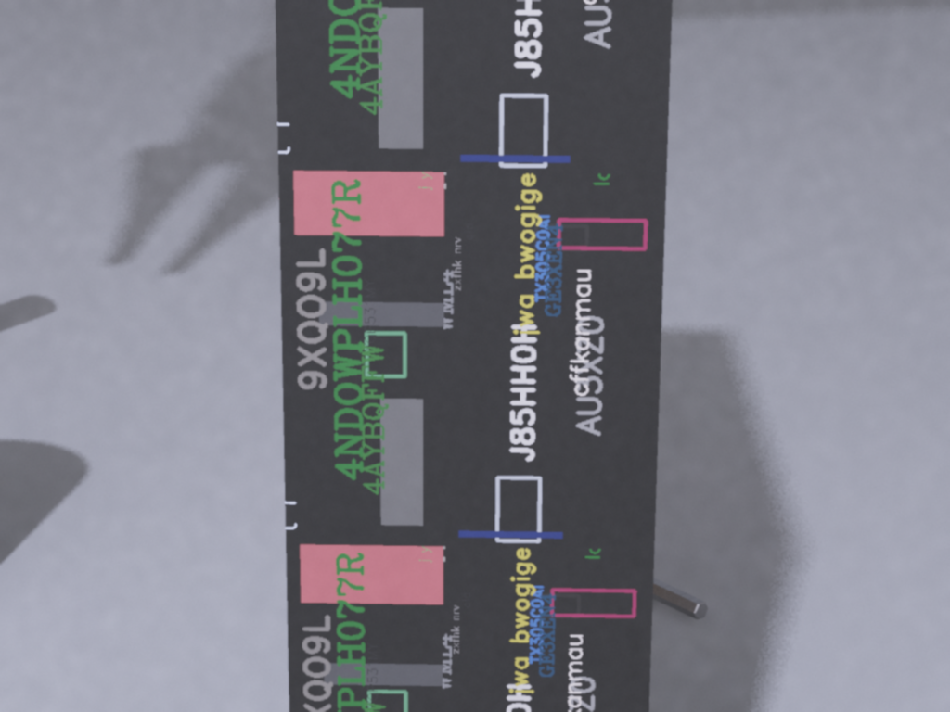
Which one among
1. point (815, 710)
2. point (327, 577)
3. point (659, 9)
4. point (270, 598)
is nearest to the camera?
point (659, 9)

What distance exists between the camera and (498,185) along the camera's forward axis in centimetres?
31.3

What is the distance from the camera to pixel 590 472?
12.79 inches

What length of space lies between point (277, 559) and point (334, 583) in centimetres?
34.1

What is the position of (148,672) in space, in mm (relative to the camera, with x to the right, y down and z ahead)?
(-87, 85, 592)

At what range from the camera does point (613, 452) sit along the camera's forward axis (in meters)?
0.32

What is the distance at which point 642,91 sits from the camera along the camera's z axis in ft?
1.01

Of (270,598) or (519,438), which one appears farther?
(270,598)

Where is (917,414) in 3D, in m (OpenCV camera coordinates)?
(0.162, 0.022, 0.806)

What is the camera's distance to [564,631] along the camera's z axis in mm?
332

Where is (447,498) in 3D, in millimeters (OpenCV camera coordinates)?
(-4, 21, 326)

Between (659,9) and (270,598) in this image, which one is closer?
(659,9)

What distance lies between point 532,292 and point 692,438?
46.8 centimetres

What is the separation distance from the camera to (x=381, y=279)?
317 mm

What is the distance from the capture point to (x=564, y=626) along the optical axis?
332mm

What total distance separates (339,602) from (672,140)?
3.213ft

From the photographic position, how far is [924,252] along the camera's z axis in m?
1.04

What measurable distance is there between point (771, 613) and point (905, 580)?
49 millimetres

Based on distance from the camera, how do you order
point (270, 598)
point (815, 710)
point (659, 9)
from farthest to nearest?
1. point (270, 598)
2. point (815, 710)
3. point (659, 9)

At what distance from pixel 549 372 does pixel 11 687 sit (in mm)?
306

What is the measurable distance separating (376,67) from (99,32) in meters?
1.40

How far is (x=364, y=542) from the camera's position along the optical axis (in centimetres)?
32.9

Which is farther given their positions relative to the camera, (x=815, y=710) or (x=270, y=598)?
(x=270, y=598)
